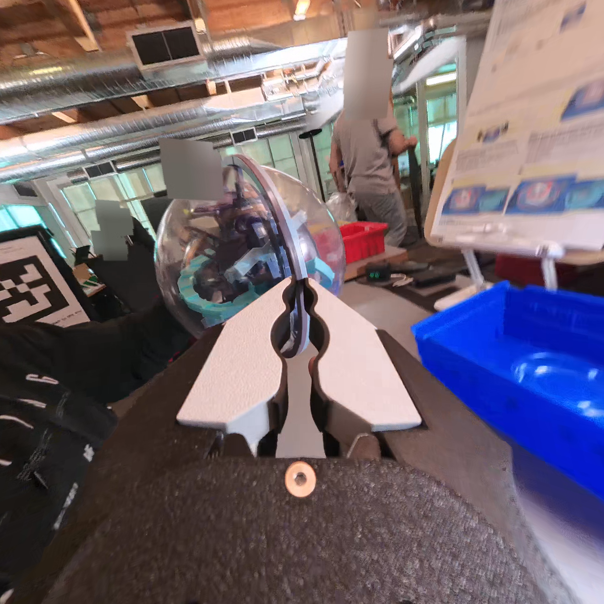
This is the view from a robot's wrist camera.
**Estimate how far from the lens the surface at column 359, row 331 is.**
Roughly 9.4 centimetres.

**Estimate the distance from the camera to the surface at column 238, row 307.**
I'd estimate 15.9 centimetres.

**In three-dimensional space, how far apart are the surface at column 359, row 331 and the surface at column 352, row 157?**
Around 224.3 centimetres.

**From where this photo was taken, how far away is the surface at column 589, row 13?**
36.1 centimetres from the camera.

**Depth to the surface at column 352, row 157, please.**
The depth is 198.5 centimetres.

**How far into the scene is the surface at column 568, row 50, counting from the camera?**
That's 37.7 centimetres.

